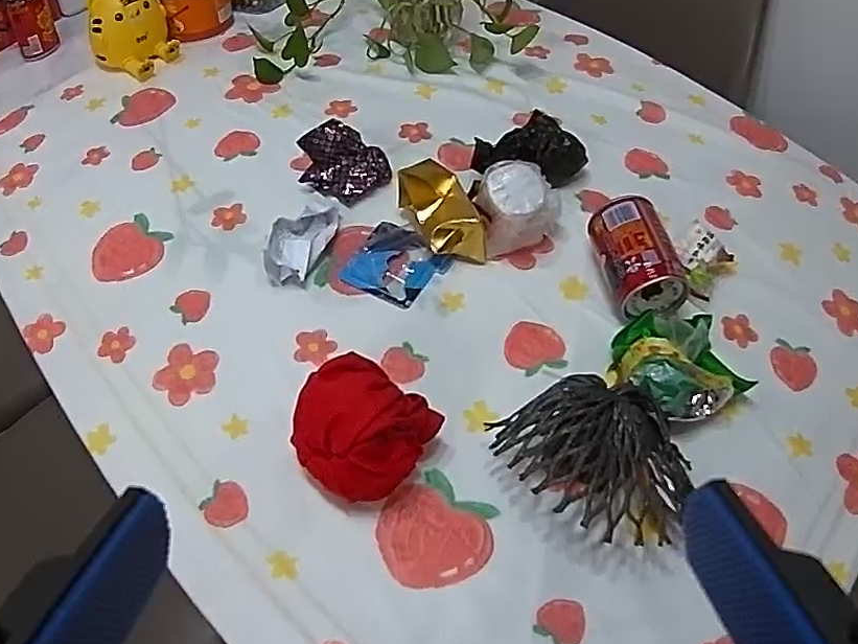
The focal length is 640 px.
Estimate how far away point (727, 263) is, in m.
0.563
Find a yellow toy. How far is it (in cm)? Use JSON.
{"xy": [128, 19], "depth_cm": 69.9}
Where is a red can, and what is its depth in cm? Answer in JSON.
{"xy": [627, 232], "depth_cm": 49.8}
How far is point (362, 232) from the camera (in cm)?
57.4
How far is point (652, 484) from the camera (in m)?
0.388
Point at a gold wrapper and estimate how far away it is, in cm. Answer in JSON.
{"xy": [453, 227], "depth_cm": 52.7}
